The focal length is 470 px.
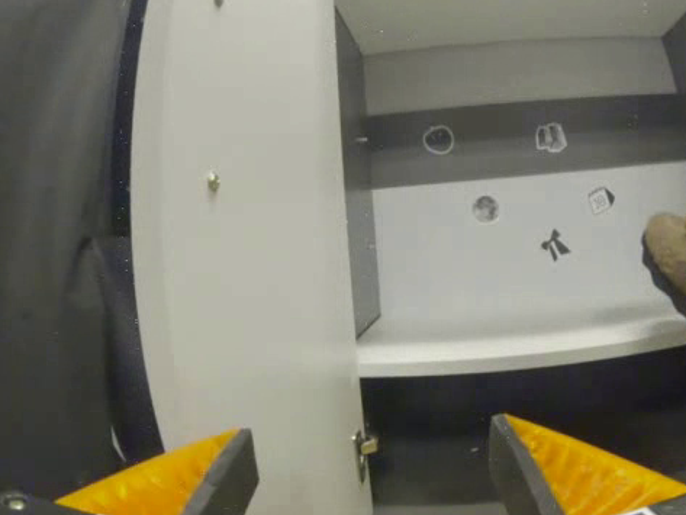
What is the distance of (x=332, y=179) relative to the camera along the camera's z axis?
0.370 m

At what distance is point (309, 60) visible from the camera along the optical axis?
0.328 m

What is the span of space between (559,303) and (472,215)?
0.201 metres

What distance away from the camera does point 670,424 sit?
439 mm

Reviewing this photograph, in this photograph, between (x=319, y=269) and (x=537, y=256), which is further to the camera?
(x=537, y=256)

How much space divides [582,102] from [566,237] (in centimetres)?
24.0

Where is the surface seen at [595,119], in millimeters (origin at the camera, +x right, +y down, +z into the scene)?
(388, -229, 606)

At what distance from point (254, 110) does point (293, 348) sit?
0.150 m

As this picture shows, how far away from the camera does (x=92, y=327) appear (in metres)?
0.946

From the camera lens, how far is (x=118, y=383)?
96.4 cm

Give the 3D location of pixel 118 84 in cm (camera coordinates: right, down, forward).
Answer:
(-63.3, -52.1, 109.6)

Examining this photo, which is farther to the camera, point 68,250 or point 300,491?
point 68,250

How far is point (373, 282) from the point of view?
647mm

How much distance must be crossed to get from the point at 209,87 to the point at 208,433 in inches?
6.32

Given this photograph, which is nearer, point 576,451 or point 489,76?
point 576,451

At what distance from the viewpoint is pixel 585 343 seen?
373mm

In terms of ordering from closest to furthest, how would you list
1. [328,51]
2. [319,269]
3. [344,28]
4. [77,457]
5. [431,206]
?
[319,269], [328,51], [344,28], [431,206], [77,457]

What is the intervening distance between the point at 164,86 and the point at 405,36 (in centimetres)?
58.6

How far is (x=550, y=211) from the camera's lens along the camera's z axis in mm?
633

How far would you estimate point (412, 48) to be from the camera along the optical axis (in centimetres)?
67.0

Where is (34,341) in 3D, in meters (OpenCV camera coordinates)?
(-0.632, 0.220, 0.793)

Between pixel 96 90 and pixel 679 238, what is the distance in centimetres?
126.4

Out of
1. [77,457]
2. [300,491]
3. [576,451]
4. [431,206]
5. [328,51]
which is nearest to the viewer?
[576,451]
